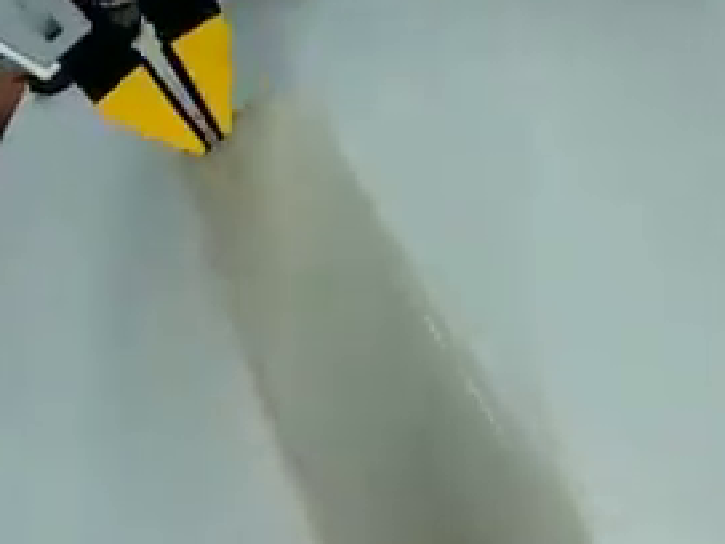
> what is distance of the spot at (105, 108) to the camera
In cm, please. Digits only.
18.1
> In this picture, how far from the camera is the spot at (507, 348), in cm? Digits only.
17.7
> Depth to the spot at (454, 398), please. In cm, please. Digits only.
17.1
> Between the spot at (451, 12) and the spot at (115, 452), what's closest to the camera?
spot at (115, 452)
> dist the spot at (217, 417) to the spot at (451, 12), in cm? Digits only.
25.1
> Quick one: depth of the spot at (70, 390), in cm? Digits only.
21.4
